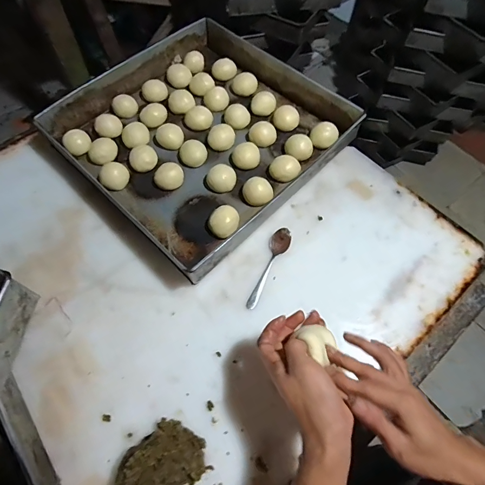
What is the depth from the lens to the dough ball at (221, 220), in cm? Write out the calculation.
Edge pixels: (223, 204), (223, 239)
Real span parallel to the image plane ≈ 5.5 cm
Span in the image = 239 - 204 = 35 px
Focal length ≈ 330 px
Distance = focal length · real span / span in the image = 330 · 5.5 / 35 = 51.9 cm
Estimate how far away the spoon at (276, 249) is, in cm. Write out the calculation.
Edge pixels: (289, 229), (246, 306)
Real span parallel to the image plane ≈ 13.2 cm
Span in the image = √((289 - 246)² + (306 - 229)²) = 88 px
Distance = focal length · real span / span in the image = 330 · 13.2 / 88 = 49.5 cm
